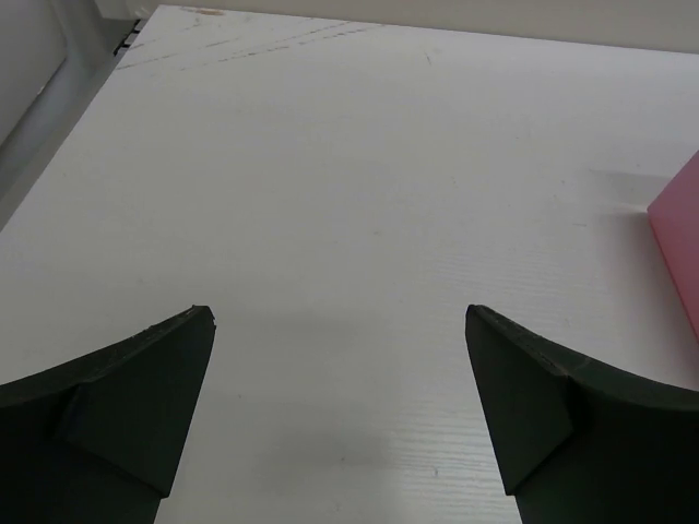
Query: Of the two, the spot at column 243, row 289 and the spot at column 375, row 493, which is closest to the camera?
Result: spot at column 375, row 493
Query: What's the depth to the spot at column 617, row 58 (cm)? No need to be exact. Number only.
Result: 45
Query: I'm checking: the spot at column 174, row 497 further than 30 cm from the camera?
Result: No.
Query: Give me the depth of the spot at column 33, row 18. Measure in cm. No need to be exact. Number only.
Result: 43
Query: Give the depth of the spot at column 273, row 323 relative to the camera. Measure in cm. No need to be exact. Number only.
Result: 25
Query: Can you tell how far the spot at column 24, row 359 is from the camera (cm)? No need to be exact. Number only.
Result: 23
